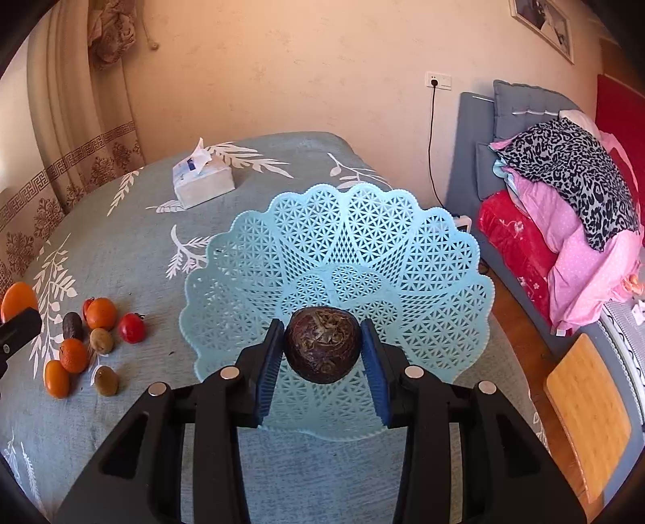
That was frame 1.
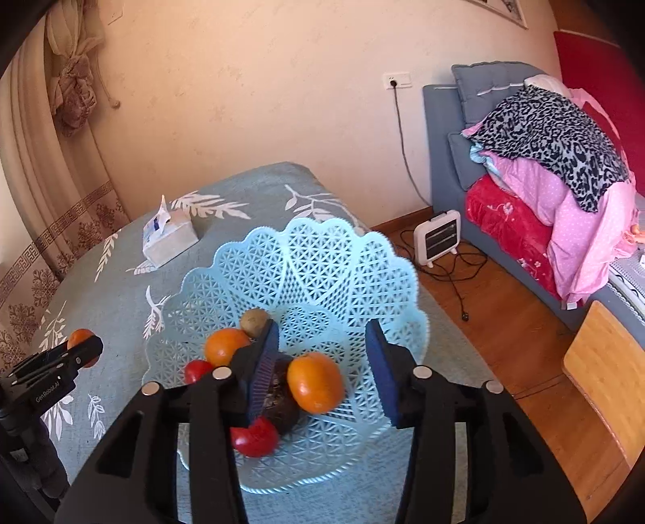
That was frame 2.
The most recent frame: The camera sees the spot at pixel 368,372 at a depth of 15 centimeters.
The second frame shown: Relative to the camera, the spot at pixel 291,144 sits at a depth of 107 centimeters.
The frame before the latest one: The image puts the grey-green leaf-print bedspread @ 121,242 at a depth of 30 centimeters.
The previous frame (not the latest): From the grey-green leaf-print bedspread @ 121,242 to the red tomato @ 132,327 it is 21 centimeters.
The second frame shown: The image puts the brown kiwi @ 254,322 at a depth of 19 centimeters.
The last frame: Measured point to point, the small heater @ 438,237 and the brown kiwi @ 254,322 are 119 centimeters apart.
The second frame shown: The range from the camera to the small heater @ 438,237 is 116 centimeters.
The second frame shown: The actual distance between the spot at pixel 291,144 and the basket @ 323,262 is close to 103 centimeters.
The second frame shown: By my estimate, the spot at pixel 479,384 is 13 centimeters from the camera.
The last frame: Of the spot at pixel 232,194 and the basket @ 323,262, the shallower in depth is the basket @ 323,262.
